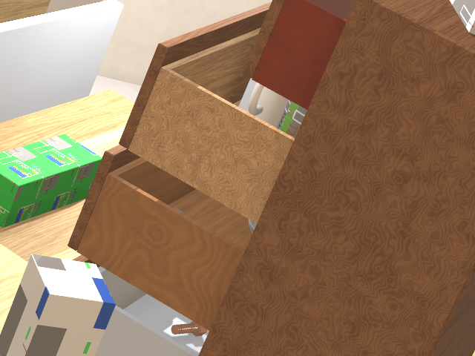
(1) hey which is further back, the box seen at (44, 177) or point (431, 186)
(1) point (431, 186)
(2) the box seen at (44, 177)
Solution: 2
(2) Camera distance of point (254, 347)?
(1) 3.98 m
(2) 1.81 m
(3) 0.82 m
(4) 8.76 m
Solution: 2
(3) Looking at this photo, what's the depth of the bolt seen at (188, 328)?
(1) 2.10 m
(2) 8.38 m
(3) 5.29 m
(4) 3.33 m
Solution: 1
(4) Point (424, 342) is how far from the camera?
(1) 1.73 m
(2) 7.87 m
(3) 4.75 m
(4) 2.87 m
Solution: 1
(5) Estimate depth: point (164, 332).
(1) 2.10 m
(2) 1.36 m
Solution: 1
(6) Point (162, 315) vs point (310, 210): is the first one nearer the camera?
(1) Yes
(2) No
Solution: 2
